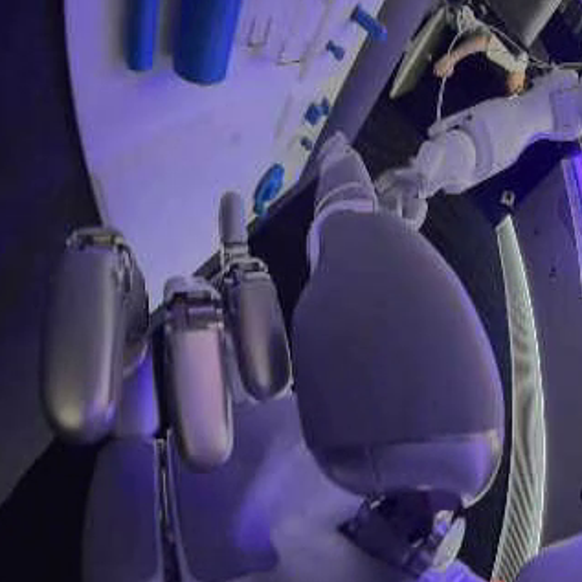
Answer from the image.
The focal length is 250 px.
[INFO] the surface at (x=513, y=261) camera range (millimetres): 2083
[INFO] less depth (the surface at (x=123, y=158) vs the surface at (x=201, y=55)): surface at (x=201, y=55)
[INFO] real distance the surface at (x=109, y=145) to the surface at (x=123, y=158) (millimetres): 16
